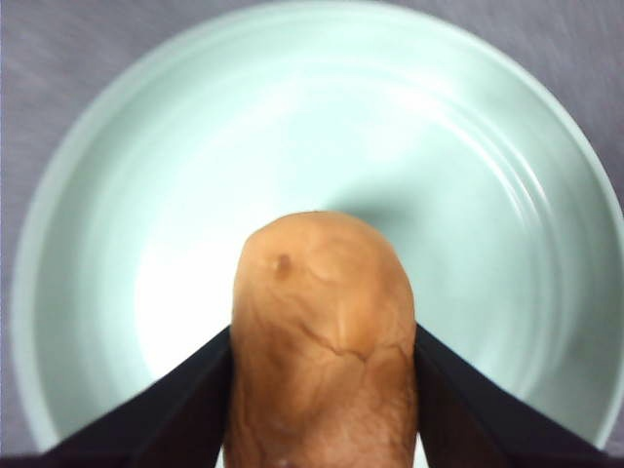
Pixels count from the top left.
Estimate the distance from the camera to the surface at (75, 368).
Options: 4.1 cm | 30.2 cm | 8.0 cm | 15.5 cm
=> 15.5 cm
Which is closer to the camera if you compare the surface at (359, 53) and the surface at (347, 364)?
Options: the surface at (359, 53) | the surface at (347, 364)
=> the surface at (347, 364)
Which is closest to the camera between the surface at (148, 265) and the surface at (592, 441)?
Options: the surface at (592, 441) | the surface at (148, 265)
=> the surface at (592, 441)
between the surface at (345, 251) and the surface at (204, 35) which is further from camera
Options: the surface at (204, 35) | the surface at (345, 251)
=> the surface at (204, 35)
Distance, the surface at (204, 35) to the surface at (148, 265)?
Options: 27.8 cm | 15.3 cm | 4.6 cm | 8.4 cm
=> 8.4 cm
